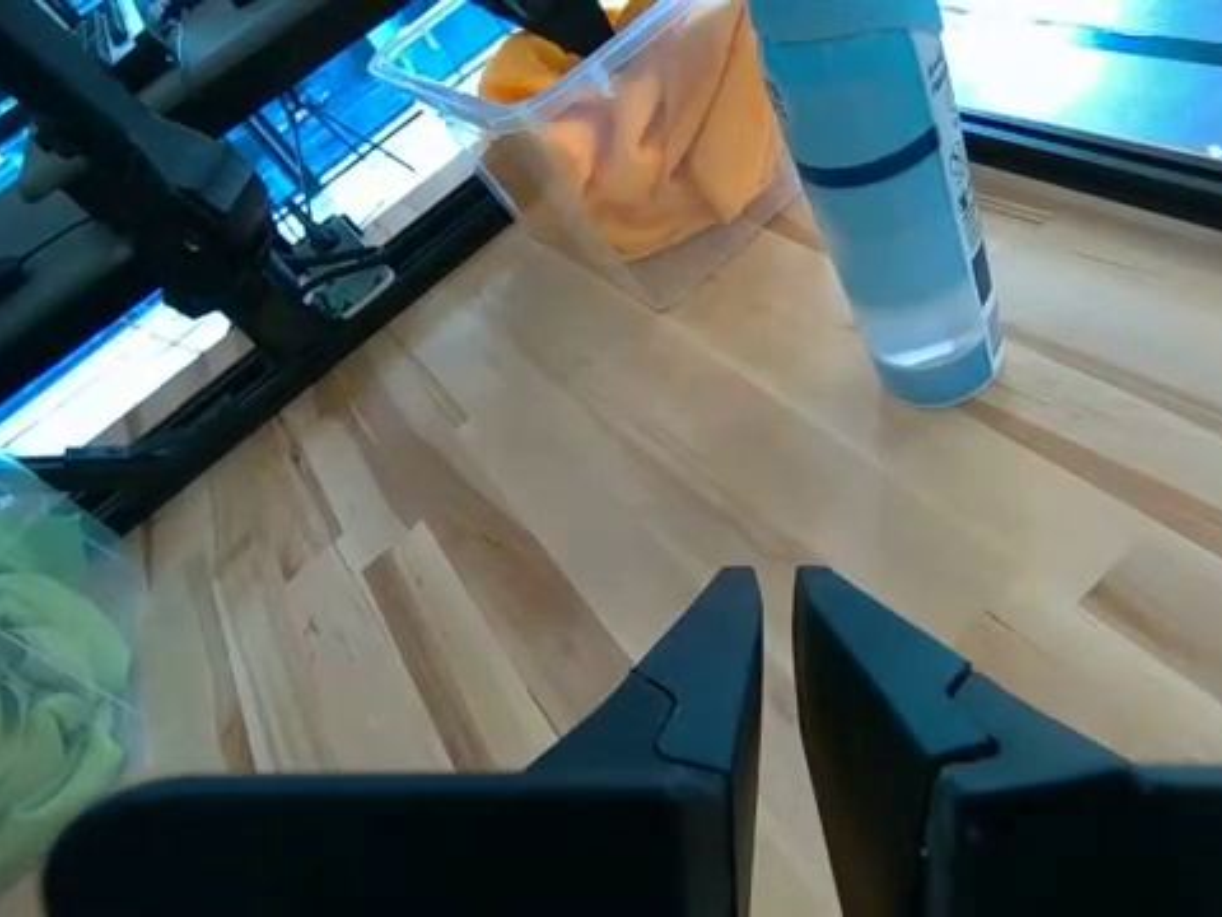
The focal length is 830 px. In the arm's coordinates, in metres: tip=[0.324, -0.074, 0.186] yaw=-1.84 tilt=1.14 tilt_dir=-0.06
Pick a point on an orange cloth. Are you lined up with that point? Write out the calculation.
Orange cloth: pixel (665, 149)
Where the gripper would land, going straight down: below the image
Error right in the image ≈ -0.084 m
Error up in the image ≈ 0.373 m
Image right, in the arm's axes = (cos(yaw), sin(yaw)) = (cos(-1.84), sin(-1.84)) = (-0.266, -0.964)
Image up, in the arm's axes = (-sin(yaw), cos(yaw)) = (0.964, -0.266)
Move = error right × image right + error up × image up = -0.084 × (-0.266, -0.964) + 0.373 × (0.964, -0.266) = (0.382, -0.018) m
Target = tip + move = (0.324, -0.074) + (0.382, -0.018) = (0.706, -0.092) m
Length of the move = √(0.382² + (-0.018)²) = 0.382 m
Lined up (within 0.02 m)? 0.382 ≥ 0.02, so no
